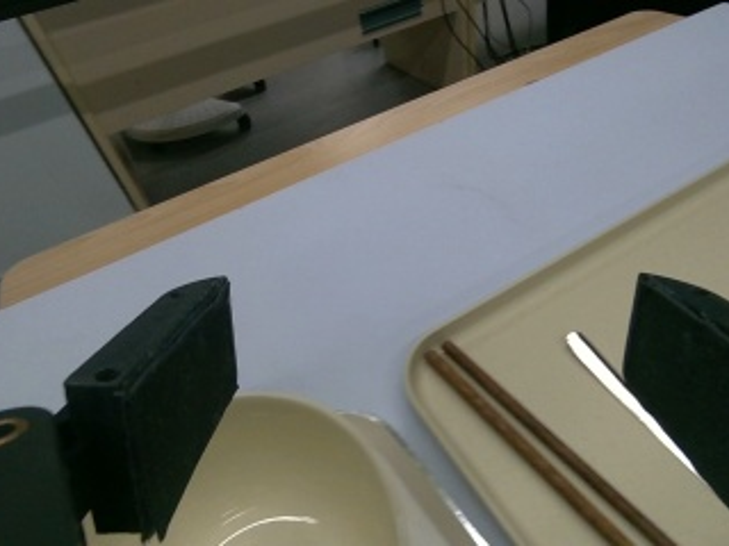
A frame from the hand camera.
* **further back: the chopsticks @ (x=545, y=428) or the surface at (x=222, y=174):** The surface at (x=222, y=174).
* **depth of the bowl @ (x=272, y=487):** 20.5 centimetres.
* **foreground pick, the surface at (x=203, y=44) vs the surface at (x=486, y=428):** The surface at (x=486, y=428).
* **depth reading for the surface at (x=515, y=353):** 26.0 centimetres.
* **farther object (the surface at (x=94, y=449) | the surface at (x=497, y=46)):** The surface at (x=497, y=46).
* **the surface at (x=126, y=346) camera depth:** 7.1 centimetres.
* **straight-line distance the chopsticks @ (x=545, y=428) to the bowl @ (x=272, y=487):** 12.3 centimetres.
